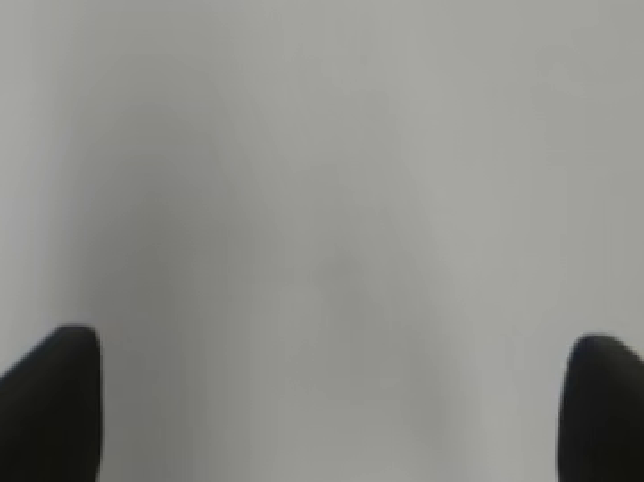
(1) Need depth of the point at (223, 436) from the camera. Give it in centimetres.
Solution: I'd estimate 34.2cm.
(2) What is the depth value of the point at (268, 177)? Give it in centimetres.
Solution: About 36.6cm from the camera.
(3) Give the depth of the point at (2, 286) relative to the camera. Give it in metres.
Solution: 0.361m, roughly.
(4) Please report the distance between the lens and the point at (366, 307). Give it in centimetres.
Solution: About 35.0cm from the camera.
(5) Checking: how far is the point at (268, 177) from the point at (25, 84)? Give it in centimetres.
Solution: 11.7cm
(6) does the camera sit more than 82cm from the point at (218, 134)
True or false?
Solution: False
